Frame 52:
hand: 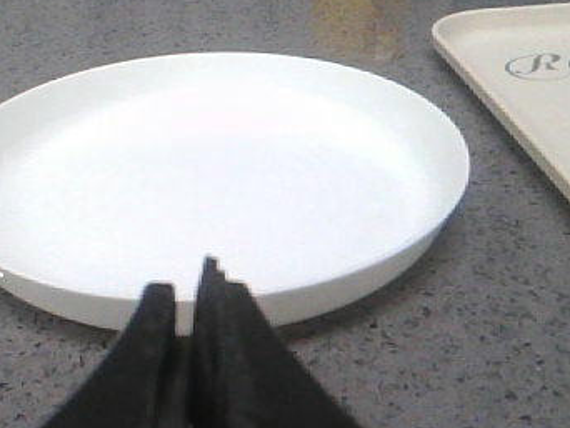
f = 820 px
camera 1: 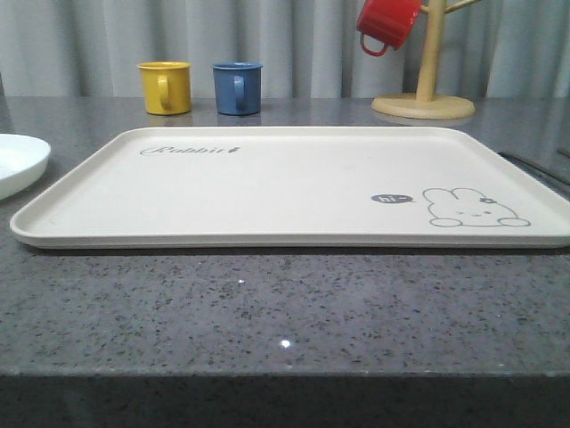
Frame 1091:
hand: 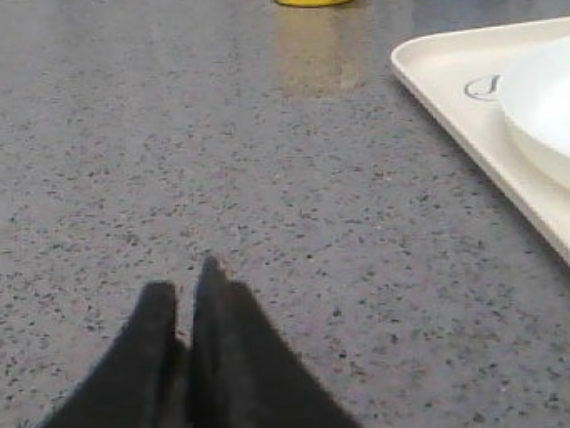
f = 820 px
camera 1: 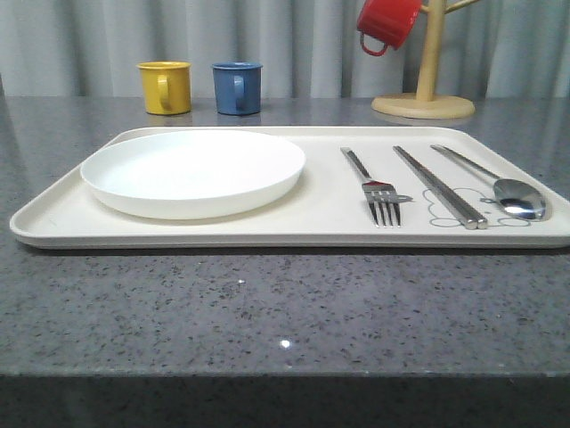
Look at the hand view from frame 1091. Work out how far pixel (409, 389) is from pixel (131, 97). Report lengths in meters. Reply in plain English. Roughly 0.260 m in a straight line.
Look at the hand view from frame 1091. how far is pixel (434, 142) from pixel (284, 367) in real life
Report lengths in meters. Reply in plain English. I get 0.280 m.
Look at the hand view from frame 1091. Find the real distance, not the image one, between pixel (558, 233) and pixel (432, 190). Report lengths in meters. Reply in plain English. approx 0.063 m
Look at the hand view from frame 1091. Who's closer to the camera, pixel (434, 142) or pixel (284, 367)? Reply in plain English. Pixel (284, 367).
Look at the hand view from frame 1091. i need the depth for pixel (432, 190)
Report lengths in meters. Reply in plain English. Roughly 0.322 m from the viewpoint.
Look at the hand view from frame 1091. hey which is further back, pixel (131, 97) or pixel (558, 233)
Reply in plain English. Pixel (131, 97), by depth.
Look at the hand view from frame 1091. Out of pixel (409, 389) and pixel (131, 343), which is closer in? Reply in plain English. That's pixel (131, 343).
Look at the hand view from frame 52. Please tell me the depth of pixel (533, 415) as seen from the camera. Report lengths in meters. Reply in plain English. 0.208 m, roughly.
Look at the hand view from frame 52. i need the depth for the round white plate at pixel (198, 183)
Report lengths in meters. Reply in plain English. Approximately 0.304 m.
